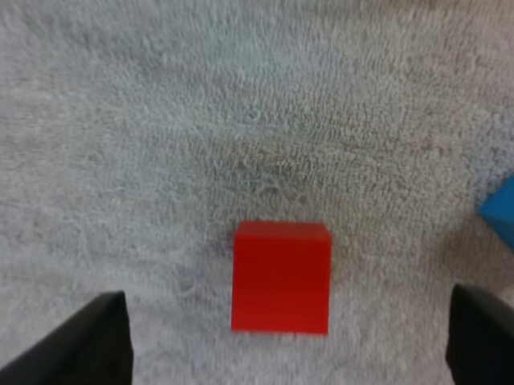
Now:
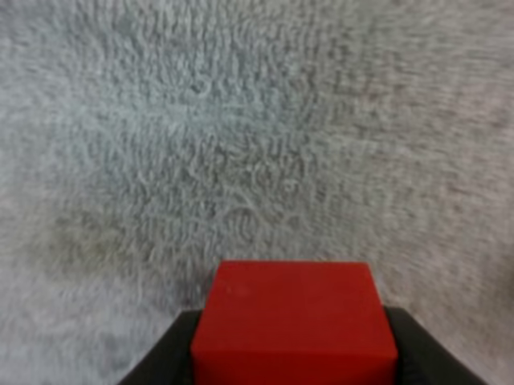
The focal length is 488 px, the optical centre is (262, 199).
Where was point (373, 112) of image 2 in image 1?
[352, 136]
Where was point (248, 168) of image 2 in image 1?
[277, 163]
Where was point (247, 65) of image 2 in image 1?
[281, 104]
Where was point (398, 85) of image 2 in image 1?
[365, 121]
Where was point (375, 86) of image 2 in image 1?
[352, 121]
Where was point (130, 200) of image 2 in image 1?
[206, 178]
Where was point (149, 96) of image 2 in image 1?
[226, 118]
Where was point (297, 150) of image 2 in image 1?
[307, 154]
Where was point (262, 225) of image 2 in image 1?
[283, 200]
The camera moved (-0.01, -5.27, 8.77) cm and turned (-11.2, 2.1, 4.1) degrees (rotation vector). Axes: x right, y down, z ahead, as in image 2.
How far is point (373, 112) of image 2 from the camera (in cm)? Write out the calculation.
In image 1: (352, 136)
Lens distortion: small
With the camera's turn undone = (352, 136) rotated by (11.2, -2.1, -4.1) degrees = (329, 30)
Parallax in y = 30 − 112 = -82 px
Pixels from centre = 30 − 199 = -169 px
Depth = (focal length × move down − pixels from centre × move ahead) / parallax = (488 × (-5.27) − (-169) × 8.77) / (-82) = (-2571.76 − (-1482.13)) / (-82) = -1089.63 / (-82) = 13.3 cm
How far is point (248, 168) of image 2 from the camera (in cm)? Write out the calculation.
In image 1: (277, 163)
Lens distortion: small
With the camera's turn undone = (277, 163) rotated by (11.2, -2.1, -4.1) degrees = (253, 64)
Parallax in y = 64 − 168 = -104 px
Pixels from centre = 64 − 199 = -135 px
Depth = (focal length × move down − pixels from centre × move ahead) / parallax = (488 × (-5.27) − (-135) × 8.77) / (-104) = (-2571.76 − (-1183.95)) / (-104) = -1387.81 / (-104) = 13.3 cm
